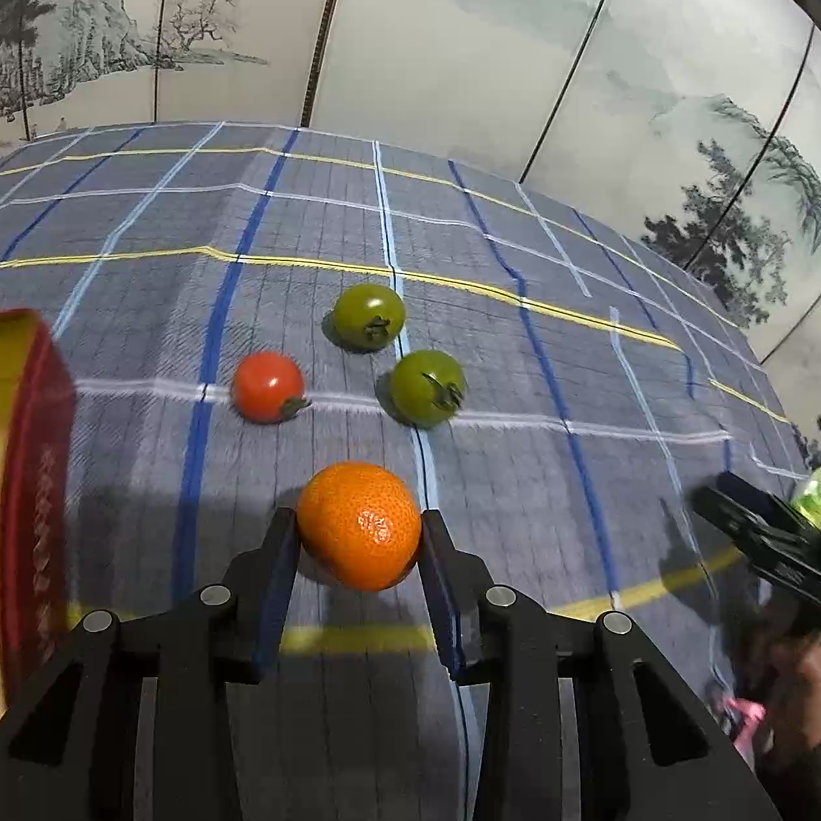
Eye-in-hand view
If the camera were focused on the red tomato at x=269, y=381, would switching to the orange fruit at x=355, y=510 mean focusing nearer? Yes
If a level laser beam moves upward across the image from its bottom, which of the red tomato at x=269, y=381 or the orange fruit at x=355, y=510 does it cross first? The orange fruit
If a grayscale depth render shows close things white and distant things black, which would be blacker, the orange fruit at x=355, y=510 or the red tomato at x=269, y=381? The red tomato
